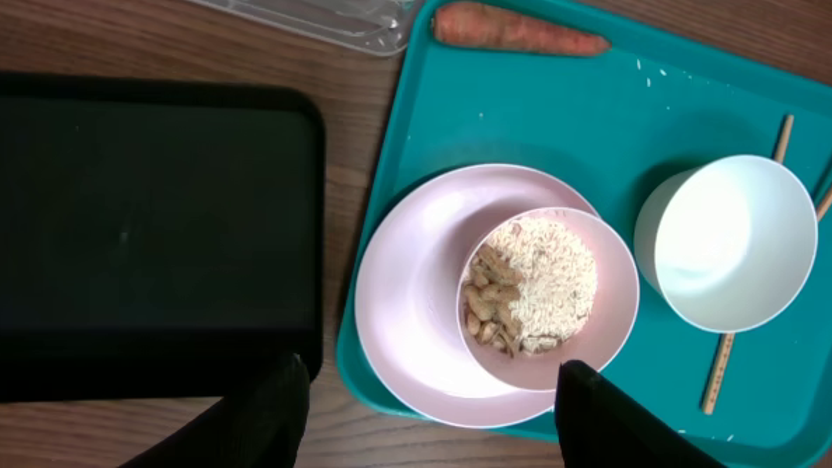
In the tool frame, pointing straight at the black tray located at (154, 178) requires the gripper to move down.
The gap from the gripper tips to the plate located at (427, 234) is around 213 mm.
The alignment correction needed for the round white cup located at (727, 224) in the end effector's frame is 221 mm right and 82 mm down.
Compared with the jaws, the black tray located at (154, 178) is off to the left.
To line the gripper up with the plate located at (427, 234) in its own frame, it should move 4 mm left and 73 mm down.
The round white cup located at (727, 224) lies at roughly 339 mm from the camera.
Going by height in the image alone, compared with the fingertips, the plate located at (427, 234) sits higher.
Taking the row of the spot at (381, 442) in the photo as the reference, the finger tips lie above it.
